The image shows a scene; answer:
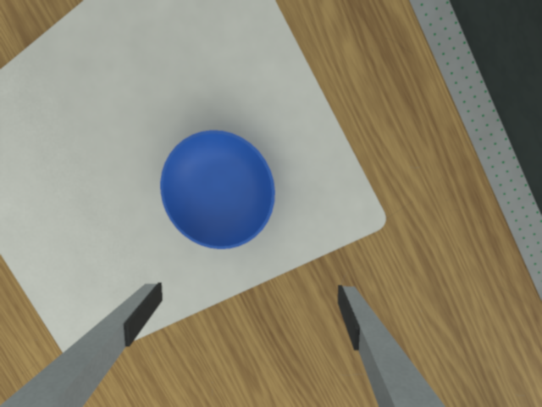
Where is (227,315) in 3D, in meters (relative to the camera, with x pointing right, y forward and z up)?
(-0.048, 0.383, -0.122)

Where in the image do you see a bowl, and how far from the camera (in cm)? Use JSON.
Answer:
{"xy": [217, 189], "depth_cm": 35.0}

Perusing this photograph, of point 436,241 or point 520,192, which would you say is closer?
point 436,241

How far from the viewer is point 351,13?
0.988 feet

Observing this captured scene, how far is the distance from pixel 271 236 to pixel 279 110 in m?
0.122

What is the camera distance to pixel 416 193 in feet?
1.051

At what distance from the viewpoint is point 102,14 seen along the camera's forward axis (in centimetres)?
34.1

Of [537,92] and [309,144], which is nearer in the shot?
[309,144]

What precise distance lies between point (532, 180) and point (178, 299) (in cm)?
96.9

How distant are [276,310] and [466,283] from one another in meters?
0.186

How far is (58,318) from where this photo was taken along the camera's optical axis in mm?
427

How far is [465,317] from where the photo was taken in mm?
334

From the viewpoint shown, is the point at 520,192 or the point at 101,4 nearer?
the point at 101,4

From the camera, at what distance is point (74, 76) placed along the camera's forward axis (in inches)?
14.14

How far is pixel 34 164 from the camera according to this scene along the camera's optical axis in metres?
0.390

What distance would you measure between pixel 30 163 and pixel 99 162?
86mm

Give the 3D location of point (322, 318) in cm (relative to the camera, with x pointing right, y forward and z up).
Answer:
(5.3, 36.2, -11.9)

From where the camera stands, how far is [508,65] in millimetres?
780
